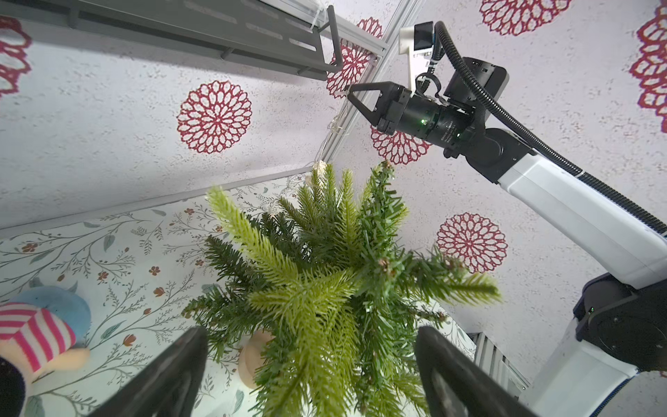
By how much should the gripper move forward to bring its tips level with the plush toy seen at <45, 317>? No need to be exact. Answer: 13cm
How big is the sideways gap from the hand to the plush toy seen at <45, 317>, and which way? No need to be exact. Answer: 32cm to the left
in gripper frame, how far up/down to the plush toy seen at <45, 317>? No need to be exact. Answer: 14cm down
